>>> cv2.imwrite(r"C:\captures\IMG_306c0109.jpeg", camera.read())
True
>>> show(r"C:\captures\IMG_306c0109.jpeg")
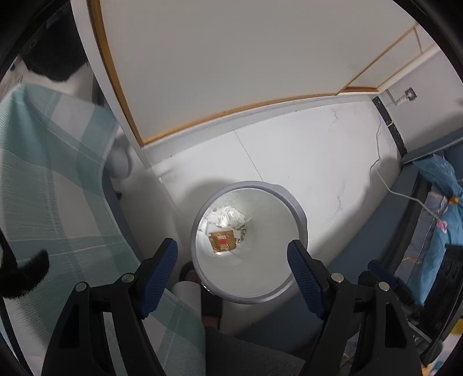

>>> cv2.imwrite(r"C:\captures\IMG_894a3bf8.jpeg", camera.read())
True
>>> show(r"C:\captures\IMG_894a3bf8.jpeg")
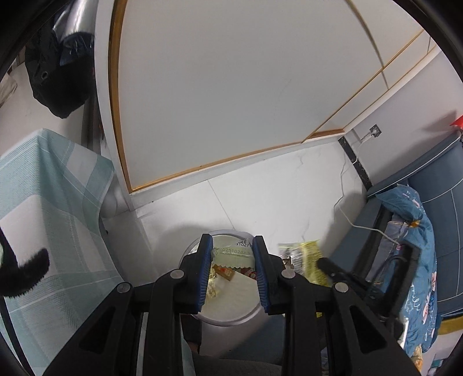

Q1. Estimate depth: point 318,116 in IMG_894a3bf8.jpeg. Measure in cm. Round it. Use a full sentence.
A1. Measured from the camera, point 318,116 in IMG_894a3bf8.jpeg is 57 centimeters away.

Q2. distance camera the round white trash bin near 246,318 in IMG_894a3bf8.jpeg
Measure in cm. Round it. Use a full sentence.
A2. The range from the camera to the round white trash bin near 246,318 in IMG_894a3bf8.jpeg is 30 centimeters.

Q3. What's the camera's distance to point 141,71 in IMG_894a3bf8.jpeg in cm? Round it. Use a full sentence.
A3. The range from the camera to point 141,71 in IMG_894a3bf8.jpeg is 15 centimeters.

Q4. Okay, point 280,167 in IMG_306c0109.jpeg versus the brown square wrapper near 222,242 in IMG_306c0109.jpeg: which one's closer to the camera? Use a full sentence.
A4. When point 280,167 in IMG_306c0109.jpeg and the brown square wrapper near 222,242 in IMG_306c0109.jpeg are compared by distance to the camera, the closer is the brown square wrapper near 222,242 in IMG_306c0109.jpeg.

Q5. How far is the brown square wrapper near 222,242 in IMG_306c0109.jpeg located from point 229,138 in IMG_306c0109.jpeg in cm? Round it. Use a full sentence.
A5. Taking depth into account, the brown square wrapper near 222,242 in IMG_306c0109.jpeg and point 229,138 in IMG_306c0109.jpeg are 32 centimeters apart.

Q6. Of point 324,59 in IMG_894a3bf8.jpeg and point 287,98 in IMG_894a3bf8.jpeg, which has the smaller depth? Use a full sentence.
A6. Weighing point 324,59 in IMG_894a3bf8.jpeg against point 287,98 in IMG_894a3bf8.jpeg for camera distance, the nearer is point 324,59 in IMG_894a3bf8.jpeg.

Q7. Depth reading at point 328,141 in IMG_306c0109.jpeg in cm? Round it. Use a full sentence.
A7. The distance between the lens and point 328,141 in IMG_306c0109.jpeg is 66 centimeters.

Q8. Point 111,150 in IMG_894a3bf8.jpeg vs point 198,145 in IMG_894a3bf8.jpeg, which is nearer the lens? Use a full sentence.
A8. In the depth comparison of point 111,150 in IMG_894a3bf8.jpeg and point 198,145 in IMG_894a3bf8.jpeg, the closer one is point 111,150 in IMG_894a3bf8.jpeg.

